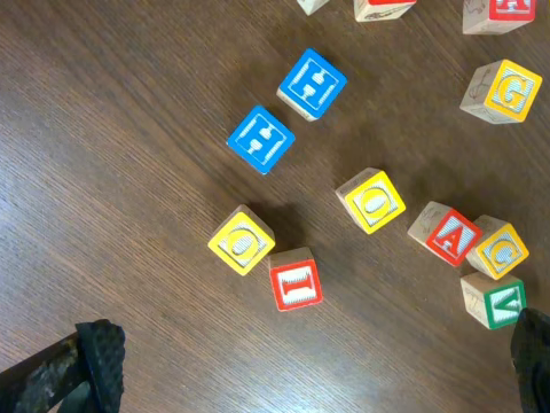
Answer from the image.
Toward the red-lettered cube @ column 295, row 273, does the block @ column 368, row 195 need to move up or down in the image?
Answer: down
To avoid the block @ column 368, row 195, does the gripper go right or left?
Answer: left
